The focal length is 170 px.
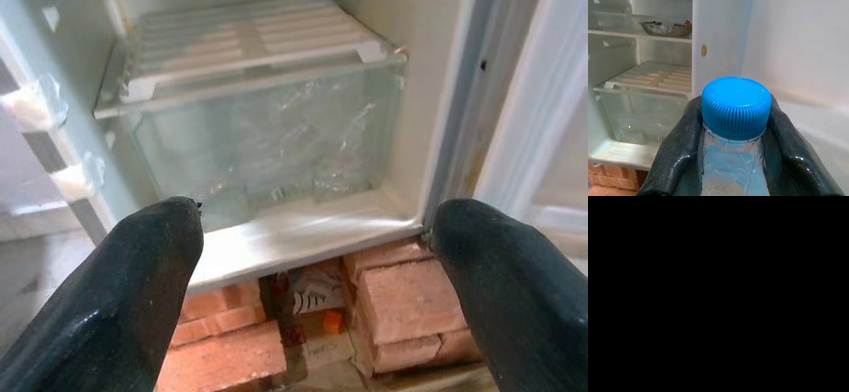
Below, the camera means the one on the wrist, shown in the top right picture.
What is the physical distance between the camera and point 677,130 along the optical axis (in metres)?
0.065

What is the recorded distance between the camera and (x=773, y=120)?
0.229ft

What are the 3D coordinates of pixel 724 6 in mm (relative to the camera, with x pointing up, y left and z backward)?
(110, -8, -203)

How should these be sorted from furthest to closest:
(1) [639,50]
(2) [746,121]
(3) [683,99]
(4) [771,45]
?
(1) [639,50]
(3) [683,99]
(4) [771,45]
(2) [746,121]

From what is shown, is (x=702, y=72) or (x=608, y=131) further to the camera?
(x=608, y=131)

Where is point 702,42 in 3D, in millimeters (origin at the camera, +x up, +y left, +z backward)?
(67, 20, -208)

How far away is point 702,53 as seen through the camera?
0.214m

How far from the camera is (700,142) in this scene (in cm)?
6.4

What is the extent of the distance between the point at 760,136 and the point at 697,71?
0.165 meters

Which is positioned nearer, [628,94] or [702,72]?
[702,72]

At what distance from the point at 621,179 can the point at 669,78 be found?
43.3 centimetres

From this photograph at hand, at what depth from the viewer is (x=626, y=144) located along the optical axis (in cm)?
62.0

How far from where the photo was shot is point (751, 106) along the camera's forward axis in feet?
0.206

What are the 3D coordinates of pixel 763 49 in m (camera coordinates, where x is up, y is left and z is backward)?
(0.063, -0.061, -0.223)

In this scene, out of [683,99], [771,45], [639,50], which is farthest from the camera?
[639,50]

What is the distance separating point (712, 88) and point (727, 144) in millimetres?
25

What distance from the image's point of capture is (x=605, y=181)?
25.50 inches

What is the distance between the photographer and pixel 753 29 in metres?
0.222

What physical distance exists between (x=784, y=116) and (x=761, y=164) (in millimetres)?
24

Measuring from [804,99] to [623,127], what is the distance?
610 mm

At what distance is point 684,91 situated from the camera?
1.640 ft

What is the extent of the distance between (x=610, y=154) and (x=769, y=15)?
2.159ft

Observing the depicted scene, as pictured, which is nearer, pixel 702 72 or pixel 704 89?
pixel 704 89
